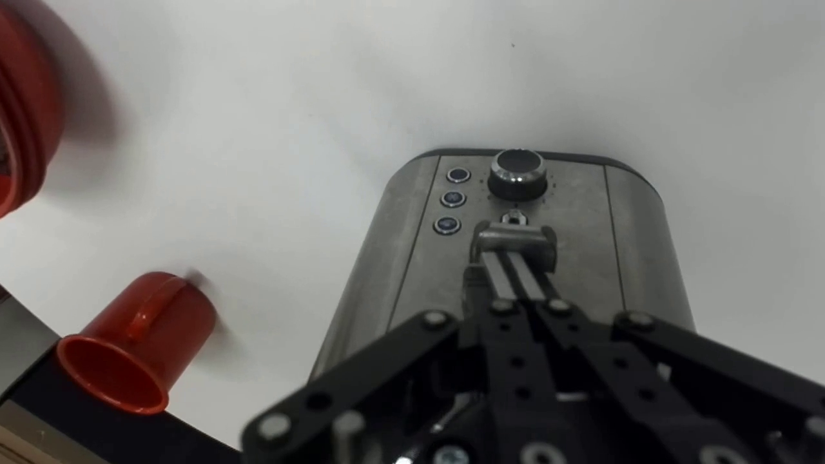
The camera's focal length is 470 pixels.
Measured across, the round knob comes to 0.026 m.
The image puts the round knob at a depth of 0.220 m.
